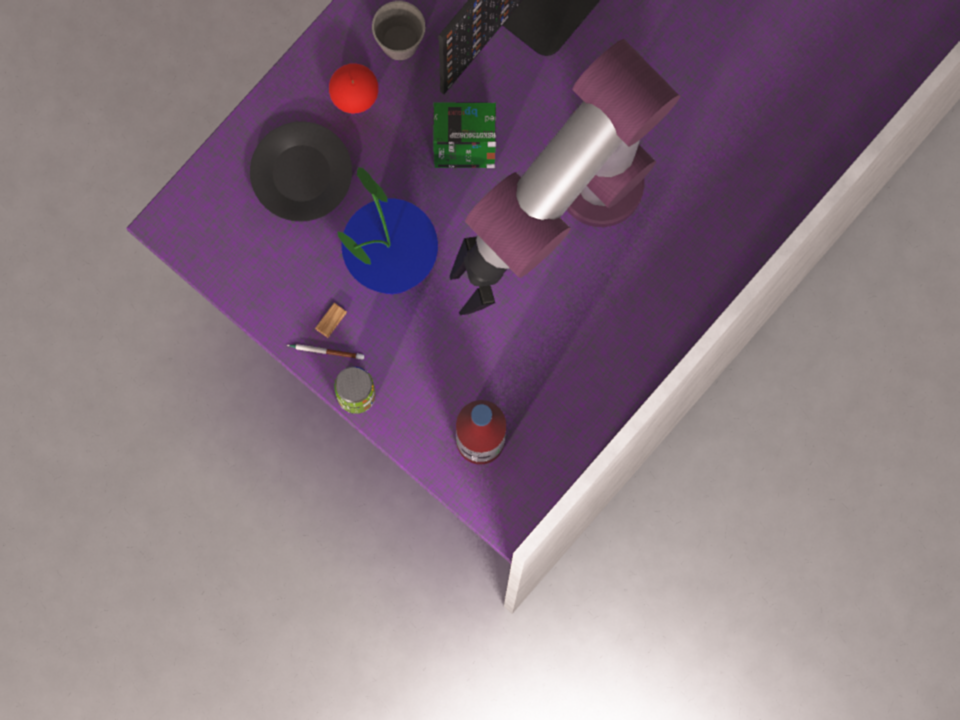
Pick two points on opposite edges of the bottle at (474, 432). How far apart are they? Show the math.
Real span ≈ 7.4 cm
Edges: (456, 432), (505, 432)
Apparent span = 505 - 456 = 49 px
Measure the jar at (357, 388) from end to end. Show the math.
Real span ≈ 5.7 cm
Edges: (336, 393), (373, 386)
Apparent span = sqrt((373 - 336)^2 + (393 - 386)^2) = 38 px
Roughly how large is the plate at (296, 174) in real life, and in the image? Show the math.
Real span ≈ 16.1 cm
Edges: (265, 207), (336, 135)
Apparent span = sqrt((336 - 265)^2 + (207 - 135)^2) = 101 px
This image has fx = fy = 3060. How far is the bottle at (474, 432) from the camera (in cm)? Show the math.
Depth = focal length * real span / apparent span = 3060 * 7.4 / 49 = 462.1 cm
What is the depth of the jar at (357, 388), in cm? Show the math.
Depth = focal length * real span / apparent span = 3060 * 5.7 / 38 = 459.0 cm
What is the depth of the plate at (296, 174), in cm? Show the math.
Depth = focal length * real span / apparent span = 3060 * 16.1 / 101 = 487.8 cm
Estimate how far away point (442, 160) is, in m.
4.815
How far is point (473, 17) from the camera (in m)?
4.539
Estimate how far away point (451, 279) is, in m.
4.633
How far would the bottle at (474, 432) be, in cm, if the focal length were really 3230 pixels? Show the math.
Depth = focal length * real span / apparent span = 3230 * 7.4 / 49 = 487.8 cm
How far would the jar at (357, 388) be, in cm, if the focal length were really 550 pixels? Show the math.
Depth = focal length * real span / apparent span = 550 * 5.7 / 38 = 82.5 cm
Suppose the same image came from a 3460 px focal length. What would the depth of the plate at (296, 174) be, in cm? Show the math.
Depth = focal length * real span / apparent span = 3460 * 16.1 / 101 = 551.5 cm
